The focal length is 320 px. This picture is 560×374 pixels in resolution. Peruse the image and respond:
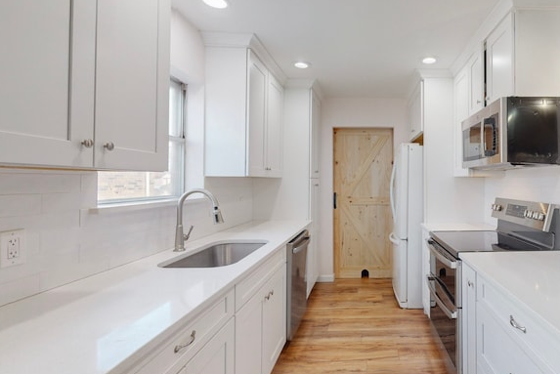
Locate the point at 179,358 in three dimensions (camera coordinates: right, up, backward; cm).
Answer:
(-30, -52, -97)

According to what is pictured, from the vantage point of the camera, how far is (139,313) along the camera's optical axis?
0.96m

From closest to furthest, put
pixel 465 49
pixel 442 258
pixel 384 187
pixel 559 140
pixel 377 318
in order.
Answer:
1. pixel 559 140
2. pixel 442 258
3. pixel 465 49
4. pixel 377 318
5. pixel 384 187

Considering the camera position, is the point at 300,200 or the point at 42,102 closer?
the point at 42,102

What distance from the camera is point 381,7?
1.91m

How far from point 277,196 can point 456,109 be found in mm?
1922

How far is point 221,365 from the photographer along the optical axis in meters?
1.28

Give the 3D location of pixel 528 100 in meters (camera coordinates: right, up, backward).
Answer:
(1.38, 0.48, -1.74)

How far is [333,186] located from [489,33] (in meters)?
2.43

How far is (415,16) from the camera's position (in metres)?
2.01

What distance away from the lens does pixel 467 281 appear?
1.75 metres

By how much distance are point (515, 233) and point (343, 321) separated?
61.9 inches

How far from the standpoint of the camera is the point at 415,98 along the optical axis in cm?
336

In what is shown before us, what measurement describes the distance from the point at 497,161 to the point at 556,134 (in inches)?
12.4

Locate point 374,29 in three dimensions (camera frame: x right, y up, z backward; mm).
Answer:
(662, 1098, -2194)

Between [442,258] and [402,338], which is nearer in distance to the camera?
[442,258]

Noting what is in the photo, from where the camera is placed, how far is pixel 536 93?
69.7 inches

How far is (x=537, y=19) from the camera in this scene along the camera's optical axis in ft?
5.81

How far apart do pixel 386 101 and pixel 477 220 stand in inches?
72.2

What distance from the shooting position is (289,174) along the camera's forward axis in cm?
344

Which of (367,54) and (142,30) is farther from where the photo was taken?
(367,54)

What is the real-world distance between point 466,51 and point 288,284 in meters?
2.29

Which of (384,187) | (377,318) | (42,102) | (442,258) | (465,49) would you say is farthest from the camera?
(384,187)
